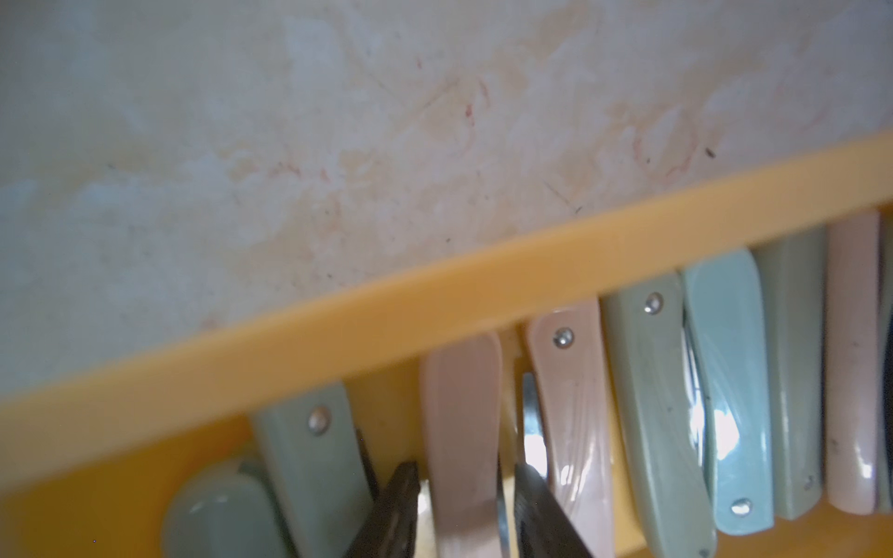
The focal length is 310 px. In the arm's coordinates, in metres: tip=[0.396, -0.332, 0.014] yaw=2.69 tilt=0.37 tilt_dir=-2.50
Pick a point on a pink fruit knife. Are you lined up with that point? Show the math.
Pink fruit knife: at (462, 410)
Spot straight below the gripper: (452, 463)
Offset right in the picture ≈ 0.002 m
Offset up in the picture ≈ 0.022 m
Picture right, in the arm's axes = (cos(yaw), sin(yaw)) = (cos(2.69), sin(2.69)) = (-0.900, 0.436)
Picture up, in the arm's axes = (-sin(yaw), cos(yaw)) = (-0.436, -0.900)
Move = offset right × picture right + offset up × picture up = 0.002 × (-0.900, 0.436) + 0.022 × (-0.436, -0.900) = (-0.011, -0.019) m
Goal = tip + move = (0.396, -0.332) + (-0.011, -0.019) = (0.385, -0.351) m
Length of the move = √((-0.011)² + (-0.019)²) = 0.022 m
Lined up (within 0.02 m)? 0.022 ≥ 0.02, so no
